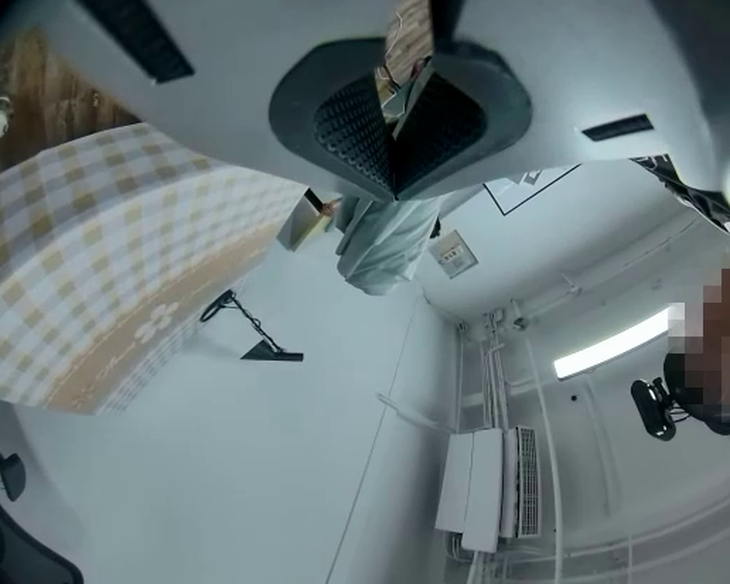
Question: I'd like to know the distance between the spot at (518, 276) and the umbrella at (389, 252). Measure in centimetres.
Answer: 276

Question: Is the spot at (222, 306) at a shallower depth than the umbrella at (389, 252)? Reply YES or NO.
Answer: NO

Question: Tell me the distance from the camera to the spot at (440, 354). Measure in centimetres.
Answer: 240

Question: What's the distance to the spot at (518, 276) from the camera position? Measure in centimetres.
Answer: 223

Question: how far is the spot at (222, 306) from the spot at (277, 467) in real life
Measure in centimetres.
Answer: 84

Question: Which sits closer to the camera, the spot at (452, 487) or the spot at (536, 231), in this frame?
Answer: spot at (452, 487)

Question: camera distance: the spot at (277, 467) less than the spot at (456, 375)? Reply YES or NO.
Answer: YES

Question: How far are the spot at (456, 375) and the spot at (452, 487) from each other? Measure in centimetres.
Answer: 131

